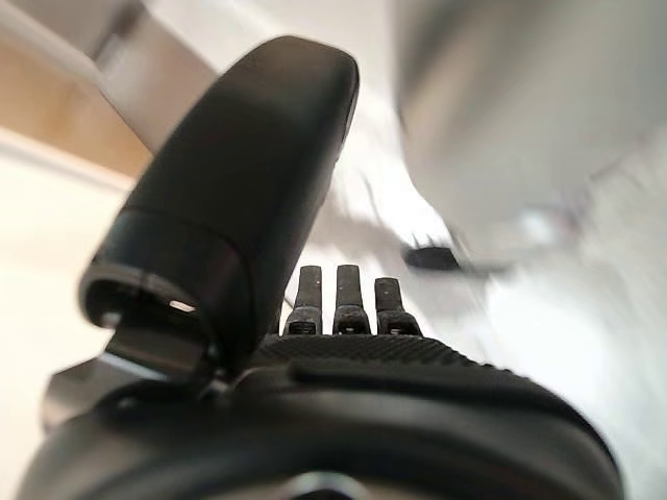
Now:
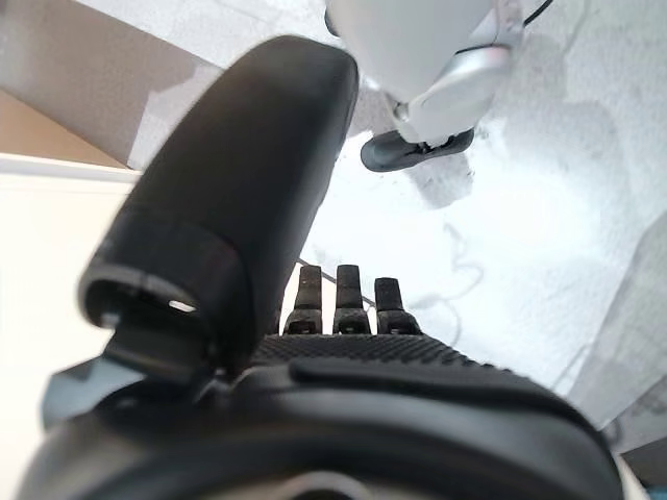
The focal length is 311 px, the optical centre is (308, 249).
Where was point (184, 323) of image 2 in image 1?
on the gripper
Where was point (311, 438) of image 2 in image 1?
on the gripper
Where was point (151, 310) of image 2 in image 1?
on the gripper
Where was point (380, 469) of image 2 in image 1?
on the gripper
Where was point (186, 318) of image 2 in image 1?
on the gripper
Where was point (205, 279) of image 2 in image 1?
on the gripper
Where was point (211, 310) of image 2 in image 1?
on the gripper
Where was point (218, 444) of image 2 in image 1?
on the gripper
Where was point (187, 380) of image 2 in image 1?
on the gripper
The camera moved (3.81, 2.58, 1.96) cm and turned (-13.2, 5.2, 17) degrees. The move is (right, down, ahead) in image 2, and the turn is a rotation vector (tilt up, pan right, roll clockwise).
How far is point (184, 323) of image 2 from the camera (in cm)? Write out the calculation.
Same point in image 1: it moves with the camera, so can't triangulate
Depth by eye ≈ 5.3 cm
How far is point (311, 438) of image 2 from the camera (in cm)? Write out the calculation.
Same point in image 1: it moves with the camera, so can't triangulate
Depth by eye ≈ 4.6 cm
